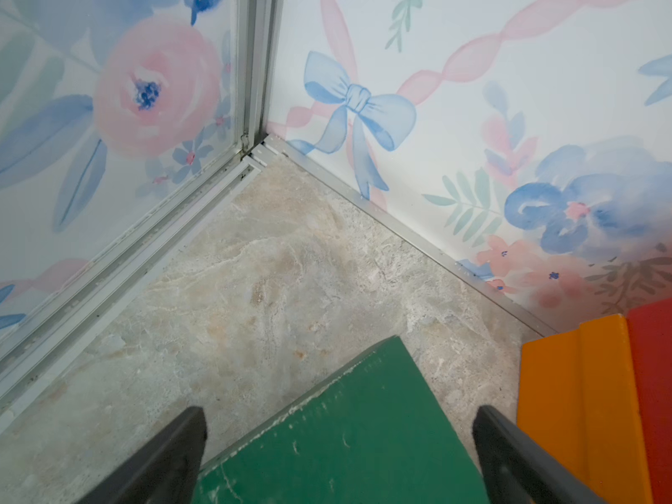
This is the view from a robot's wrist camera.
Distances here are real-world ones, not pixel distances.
(1) need distance the spot at pixel (x=180, y=361) to the spot at pixel (x=69, y=468)
Solution: 0.087 m.
(2) need distance the spot at pixel (x=200, y=431) to the spot at pixel (x=198, y=161)
Solution: 0.340 m.
(3) need distance the spot at pixel (x=639, y=129) to the spot at pixel (x=481, y=152)
Solution: 0.121 m.
(4) For this image, is the camera closer to the spot at pixel (x=639, y=129) or not, when compared with the spot at pixel (x=440, y=212)? (Y/N)
Solution: Y.
(5) What's the distance to the spot at pixel (x=69, y=468) from the camera position?
Solution: 0.196 m.
(6) The spot at pixel (x=180, y=361): less than 0.1 m from camera? (Y/N)
Solution: N.
(7) I need to know: is the spot at pixel (x=200, y=431) over 0.2 m from the camera? (Y/N)
Solution: N.
